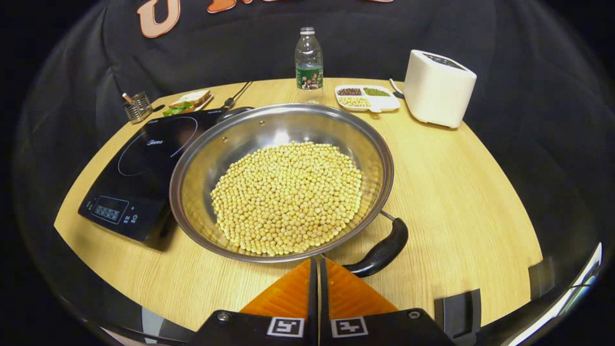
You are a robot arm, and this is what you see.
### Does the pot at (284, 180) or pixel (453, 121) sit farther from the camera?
Pixel (453, 121) lies farther out.

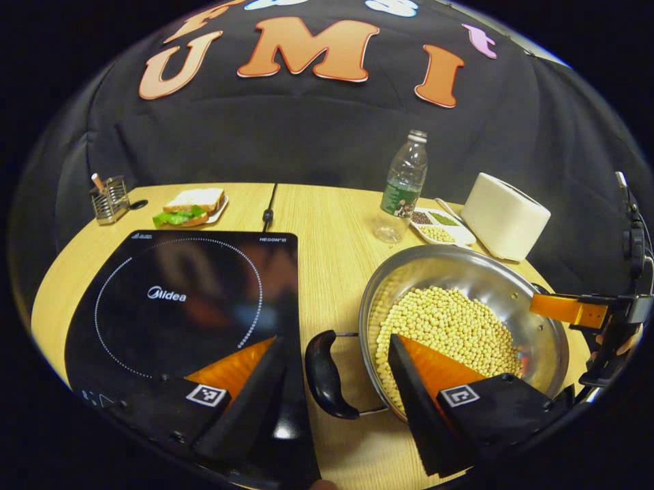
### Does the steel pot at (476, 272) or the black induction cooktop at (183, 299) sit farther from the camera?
The steel pot lies farther out.

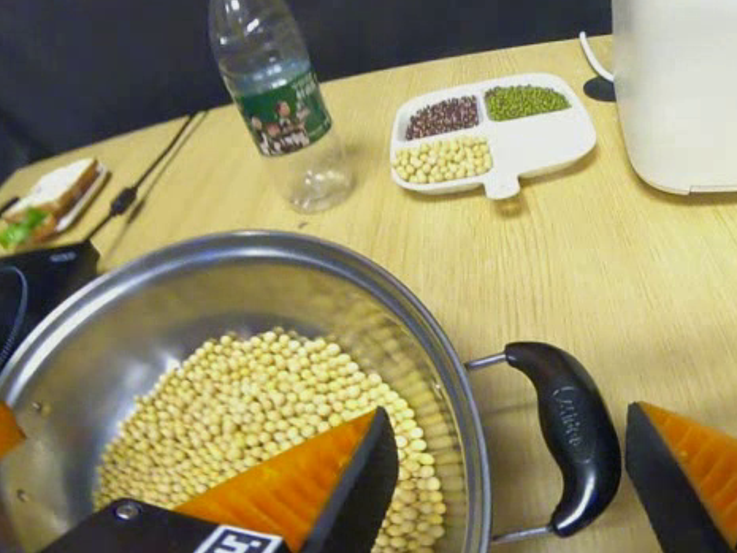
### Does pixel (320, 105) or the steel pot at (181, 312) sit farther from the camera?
Pixel (320, 105) lies farther out.

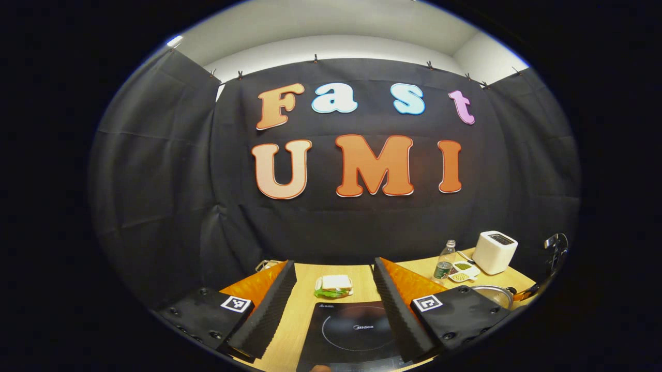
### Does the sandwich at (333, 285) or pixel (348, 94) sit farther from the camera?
Pixel (348, 94) lies farther out.

